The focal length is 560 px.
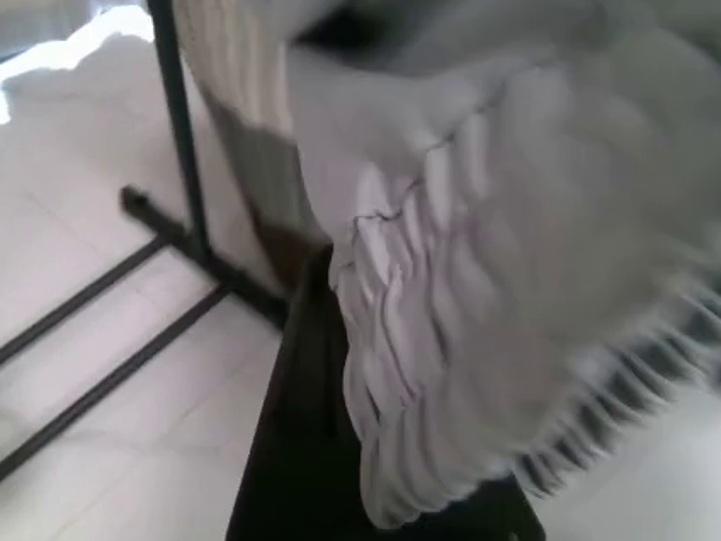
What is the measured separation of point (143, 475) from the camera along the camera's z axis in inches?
24.96

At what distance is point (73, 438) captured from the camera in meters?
0.649

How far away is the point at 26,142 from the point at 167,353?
0.554 meters

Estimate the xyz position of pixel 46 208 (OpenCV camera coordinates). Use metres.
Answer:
(-0.525, -0.104, 0.876)

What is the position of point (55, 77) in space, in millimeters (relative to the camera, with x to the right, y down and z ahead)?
(-639, -406, 1099)

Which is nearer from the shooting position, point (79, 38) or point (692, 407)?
point (692, 407)

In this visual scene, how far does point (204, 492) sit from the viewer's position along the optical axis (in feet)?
2.073

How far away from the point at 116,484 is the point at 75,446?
0.243 ft

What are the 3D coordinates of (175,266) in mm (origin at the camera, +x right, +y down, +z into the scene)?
(-285, -6, 830)

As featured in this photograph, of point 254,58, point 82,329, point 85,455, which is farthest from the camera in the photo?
point 82,329

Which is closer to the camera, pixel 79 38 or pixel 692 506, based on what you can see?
pixel 692 506

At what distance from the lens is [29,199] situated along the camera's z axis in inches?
34.74

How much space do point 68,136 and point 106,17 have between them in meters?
0.377

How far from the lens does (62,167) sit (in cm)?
93.7

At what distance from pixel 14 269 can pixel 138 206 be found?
0.211 metres

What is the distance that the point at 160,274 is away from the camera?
81.8 cm

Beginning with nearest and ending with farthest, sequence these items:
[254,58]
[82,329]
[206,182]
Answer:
[254,58] → [82,329] → [206,182]

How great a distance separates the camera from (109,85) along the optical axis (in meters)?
1.099

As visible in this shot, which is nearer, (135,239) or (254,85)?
(254,85)

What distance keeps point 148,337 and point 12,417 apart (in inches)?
7.74

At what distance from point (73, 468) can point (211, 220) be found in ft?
1.392

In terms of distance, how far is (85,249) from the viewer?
0.832m

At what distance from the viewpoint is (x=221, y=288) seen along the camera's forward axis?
806 millimetres
